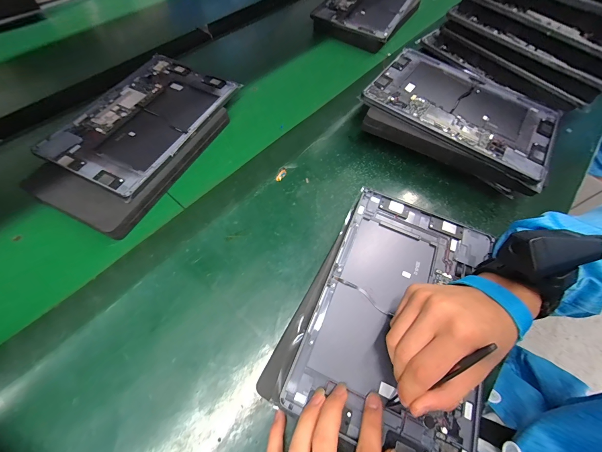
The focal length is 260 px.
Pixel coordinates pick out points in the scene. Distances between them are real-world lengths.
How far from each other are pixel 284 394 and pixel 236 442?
0.064m

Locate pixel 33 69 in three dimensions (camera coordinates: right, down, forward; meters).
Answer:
(-0.797, -0.465, 0.771)

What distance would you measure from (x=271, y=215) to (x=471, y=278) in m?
0.228

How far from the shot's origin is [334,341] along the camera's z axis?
255 millimetres

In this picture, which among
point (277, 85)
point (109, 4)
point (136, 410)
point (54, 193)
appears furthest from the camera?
point (109, 4)

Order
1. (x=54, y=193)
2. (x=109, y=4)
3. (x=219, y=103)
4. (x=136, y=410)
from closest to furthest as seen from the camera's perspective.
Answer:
(x=136, y=410) → (x=54, y=193) → (x=219, y=103) → (x=109, y=4)

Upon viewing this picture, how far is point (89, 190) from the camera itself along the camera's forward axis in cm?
31.9

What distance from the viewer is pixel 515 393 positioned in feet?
1.168

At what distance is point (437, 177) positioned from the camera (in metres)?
0.385

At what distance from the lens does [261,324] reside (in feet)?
0.912

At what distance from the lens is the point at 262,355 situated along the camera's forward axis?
26.5 centimetres

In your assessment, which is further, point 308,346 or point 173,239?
point 173,239

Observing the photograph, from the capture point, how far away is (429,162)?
1.255 ft

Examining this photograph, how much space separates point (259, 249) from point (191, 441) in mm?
189

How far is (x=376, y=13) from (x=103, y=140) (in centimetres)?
59.1

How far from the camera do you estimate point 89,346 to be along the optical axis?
257mm

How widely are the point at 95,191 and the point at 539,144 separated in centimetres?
58.2

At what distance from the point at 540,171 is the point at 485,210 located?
0.073 metres

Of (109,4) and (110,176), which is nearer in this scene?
(110,176)

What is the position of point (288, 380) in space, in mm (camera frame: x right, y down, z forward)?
(-11, 141, 236)

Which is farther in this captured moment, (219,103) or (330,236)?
(219,103)

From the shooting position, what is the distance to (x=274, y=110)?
0.448 meters

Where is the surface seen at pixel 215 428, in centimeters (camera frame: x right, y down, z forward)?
(-7.8, 18.4, 23.6)
